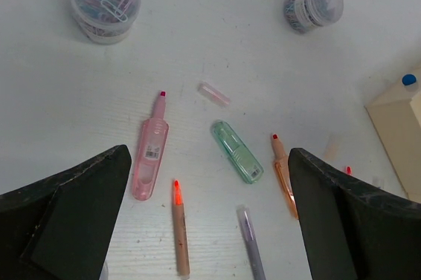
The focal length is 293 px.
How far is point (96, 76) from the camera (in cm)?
29.9
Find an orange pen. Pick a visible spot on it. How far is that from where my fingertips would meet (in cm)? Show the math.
Where the fingertips would meet: at (207, 153), depth ≈ 14.9 cm
Orange pen: at (180, 230), depth ≈ 31.3 cm
Forward = object depth − fingertip depth = 31.3 − 14.9 = 16.4 cm
Right of the fingertips ≈ -3.5 cm
Down from the fingertips ≈ 10.2 cm
Straight-line distance = √(forward² + right² + down²) = √(16.4² + (-3.5)² + 10.2²) = 19.6 cm
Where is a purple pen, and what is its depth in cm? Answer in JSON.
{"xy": [253, 252], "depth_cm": 35.0}
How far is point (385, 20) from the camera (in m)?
0.501
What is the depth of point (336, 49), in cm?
44.5
